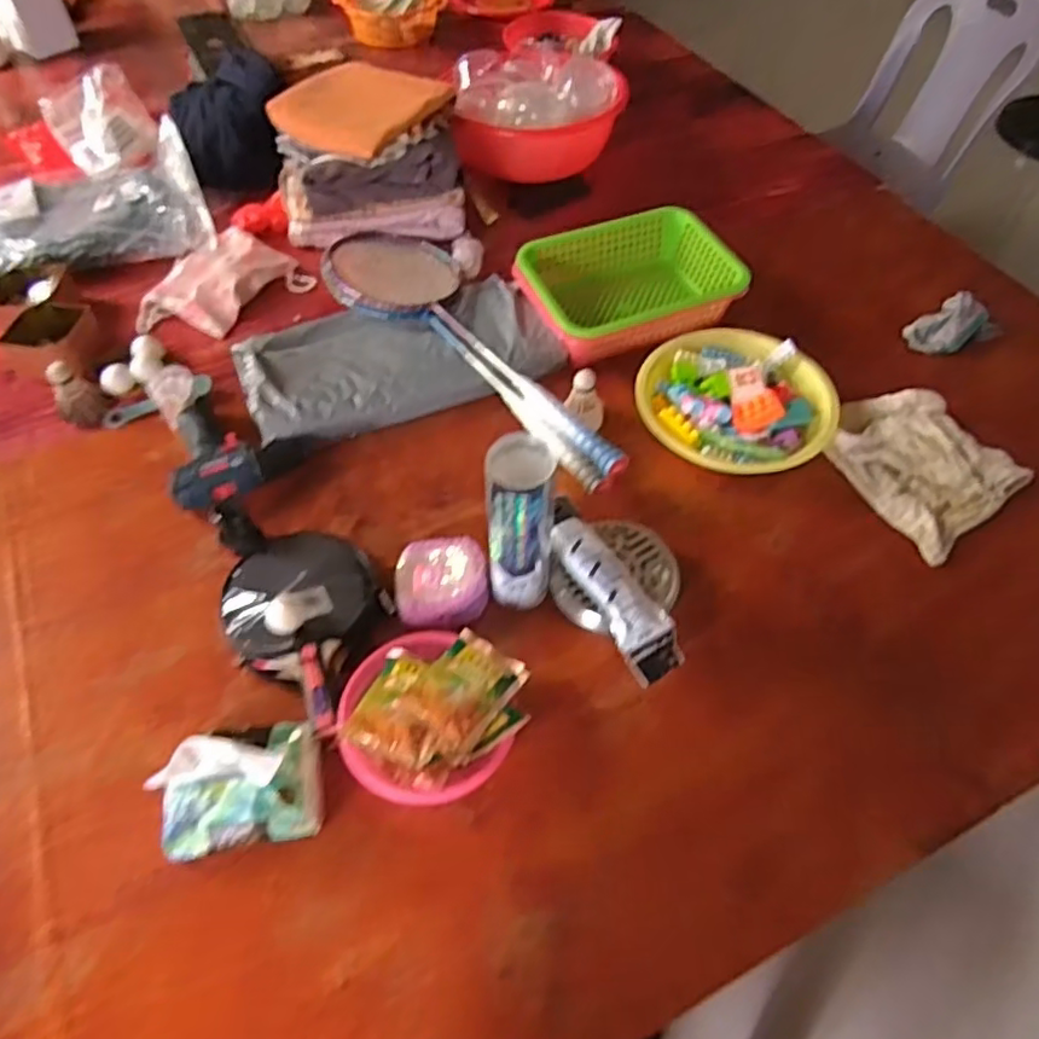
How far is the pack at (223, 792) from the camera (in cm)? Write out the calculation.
Edges: (144, 789), (319, 752)
Real size ≈ 16.5 cm
Size in the image = √((319 - 144)² + (789 - 752)²) = 179 px
Focal length ≈ 730 px
Distance = focal length · real size / size in the image = 730 · 16.5 / 179 = 67.3 cm
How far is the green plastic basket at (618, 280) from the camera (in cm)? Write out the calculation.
Edges: (539, 295), (727, 246)
Real size ≈ 29.6 cm
Size in the image = √((727 - 539)² + (295 - 246)²) = 194 px
Distance = focal length · real size / size in the image = 730 · 29.6 / 194 = 111.4 cm
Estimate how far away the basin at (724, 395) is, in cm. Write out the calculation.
Edges: (634, 401), (840, 401)
Real size ≈ 27.5 cm
Size in the image = 840 - 634 = 206 px
Distance = focal length · real size / size in the image = 730 · 27.5 / 206 = 97.5 cm
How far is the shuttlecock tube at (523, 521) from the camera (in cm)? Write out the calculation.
Edges: (519, 432), (519, 610)
Real size ≈ 18.6 cm
Size in the image = 610 - 432 = 178 px
Distance = focal length · real size / size in the image = 730 · 18.6 / 178 = 76.3 cm
